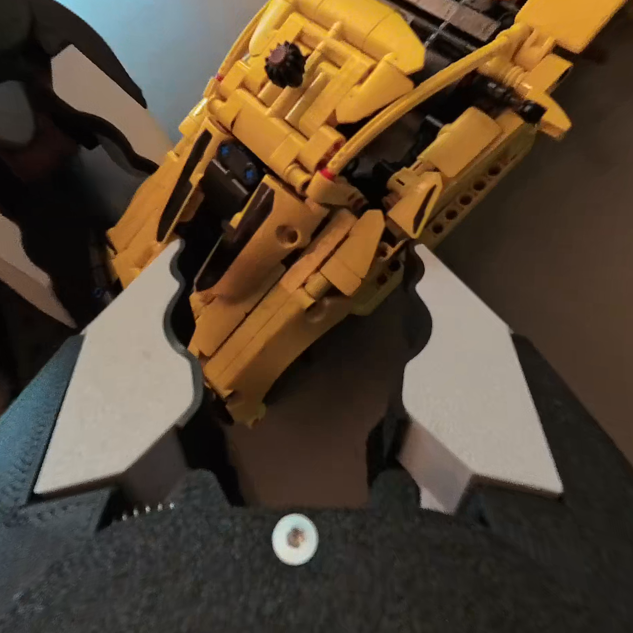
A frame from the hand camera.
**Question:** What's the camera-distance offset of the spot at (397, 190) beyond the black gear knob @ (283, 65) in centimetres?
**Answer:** approx. 2.0 cm

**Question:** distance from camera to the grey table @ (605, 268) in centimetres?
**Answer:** approx. 14.6 cm

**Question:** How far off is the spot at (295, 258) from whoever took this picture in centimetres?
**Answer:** approx. 14.1 cm

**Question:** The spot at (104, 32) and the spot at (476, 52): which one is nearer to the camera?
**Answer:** the spot at (476, 52)

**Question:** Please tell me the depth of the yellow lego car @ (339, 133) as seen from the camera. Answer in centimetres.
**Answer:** approx. 12.2 cm

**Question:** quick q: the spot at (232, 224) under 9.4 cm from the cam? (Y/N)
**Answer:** N

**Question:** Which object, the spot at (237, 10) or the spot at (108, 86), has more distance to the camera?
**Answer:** the spot at (237, 10)

